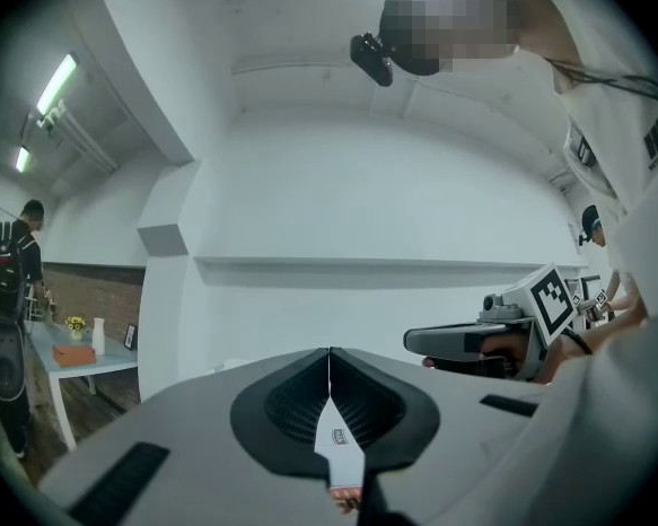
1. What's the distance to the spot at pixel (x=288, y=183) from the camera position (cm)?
approximately 110.8cm
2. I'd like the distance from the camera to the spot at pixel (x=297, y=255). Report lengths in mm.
approximately 958mm
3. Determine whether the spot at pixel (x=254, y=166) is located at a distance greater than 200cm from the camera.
no
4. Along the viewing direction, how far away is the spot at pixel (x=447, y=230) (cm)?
approximately 104.5cm
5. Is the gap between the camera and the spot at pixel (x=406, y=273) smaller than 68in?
yes
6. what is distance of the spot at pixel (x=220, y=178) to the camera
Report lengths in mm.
approximately 1123mm
